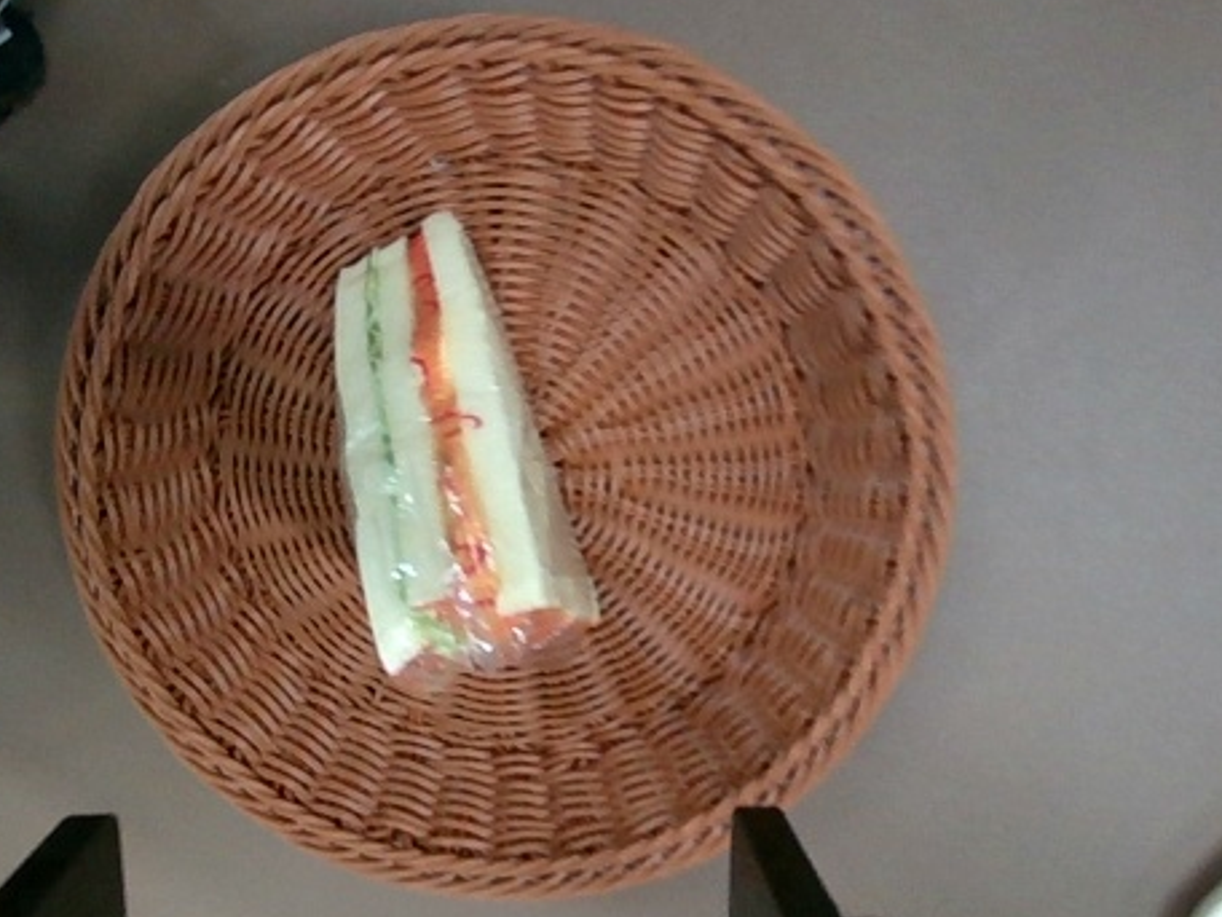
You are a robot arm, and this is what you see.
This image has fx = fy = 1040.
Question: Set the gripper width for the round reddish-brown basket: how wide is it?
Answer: 289 millimeters

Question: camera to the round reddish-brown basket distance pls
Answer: 362 millimeters

